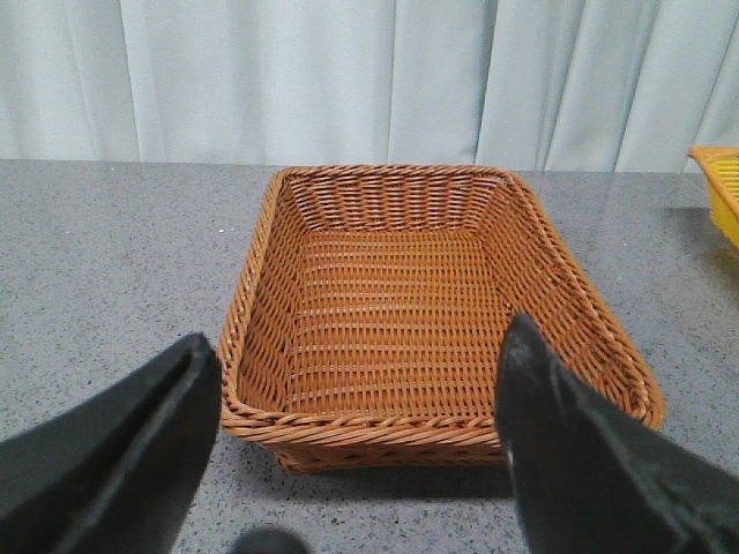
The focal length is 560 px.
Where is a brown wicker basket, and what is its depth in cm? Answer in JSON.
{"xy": [439, 420], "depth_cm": 28.1}
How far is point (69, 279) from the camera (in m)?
0.494
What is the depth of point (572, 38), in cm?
66.4
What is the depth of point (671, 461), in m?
0.073
